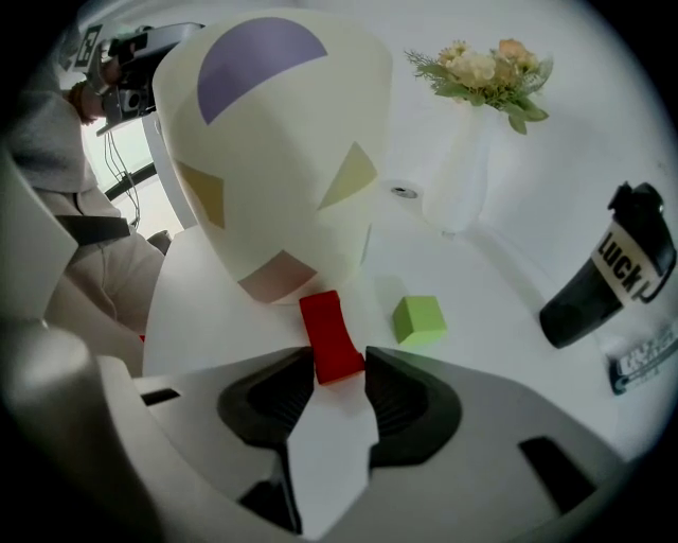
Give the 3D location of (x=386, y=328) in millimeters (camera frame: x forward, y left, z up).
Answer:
(135, -42, -53)

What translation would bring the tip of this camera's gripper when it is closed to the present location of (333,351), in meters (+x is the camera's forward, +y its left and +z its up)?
(-0.003, -0.003, -0.004)

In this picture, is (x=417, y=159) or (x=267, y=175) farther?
(x=417, y=159)

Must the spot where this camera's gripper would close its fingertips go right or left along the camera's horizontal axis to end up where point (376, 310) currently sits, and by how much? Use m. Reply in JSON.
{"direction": "right", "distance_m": 0.042}

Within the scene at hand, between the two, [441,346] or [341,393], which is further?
[441,346]

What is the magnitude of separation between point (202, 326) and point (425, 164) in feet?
1.781

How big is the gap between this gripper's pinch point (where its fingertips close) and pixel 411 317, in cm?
6.2

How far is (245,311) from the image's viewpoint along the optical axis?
14.0 cm

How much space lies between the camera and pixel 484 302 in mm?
152

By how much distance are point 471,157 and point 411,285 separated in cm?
20.1

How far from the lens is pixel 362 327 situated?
135mm

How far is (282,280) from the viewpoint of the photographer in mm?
120

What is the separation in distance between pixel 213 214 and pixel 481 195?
32.2 centimetres

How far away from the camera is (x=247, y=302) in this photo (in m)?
0.147

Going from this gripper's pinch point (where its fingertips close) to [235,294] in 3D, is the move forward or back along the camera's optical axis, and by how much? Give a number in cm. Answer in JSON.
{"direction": "forward", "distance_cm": 4.6}

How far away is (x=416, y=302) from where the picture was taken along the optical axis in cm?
11.7

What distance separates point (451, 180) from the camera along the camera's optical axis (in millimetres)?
191

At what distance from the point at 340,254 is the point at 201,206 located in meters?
0.100

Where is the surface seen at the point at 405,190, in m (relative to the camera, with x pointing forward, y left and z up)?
(0.366, -0.167, 0.200)

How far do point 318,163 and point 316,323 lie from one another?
103 millimetres

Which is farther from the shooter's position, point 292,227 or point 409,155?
point 409,155

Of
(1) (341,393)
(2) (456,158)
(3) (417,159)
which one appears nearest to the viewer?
(1) (341,393)

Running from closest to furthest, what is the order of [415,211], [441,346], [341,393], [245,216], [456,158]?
[245,216], [341,393], [441,346], [456,158], [415,211]

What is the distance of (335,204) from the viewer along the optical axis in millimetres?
91

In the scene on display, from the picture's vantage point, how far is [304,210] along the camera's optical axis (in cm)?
8.4

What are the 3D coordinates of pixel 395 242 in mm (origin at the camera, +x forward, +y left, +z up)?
(219, -80, 38)

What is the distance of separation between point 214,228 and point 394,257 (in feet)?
0.617
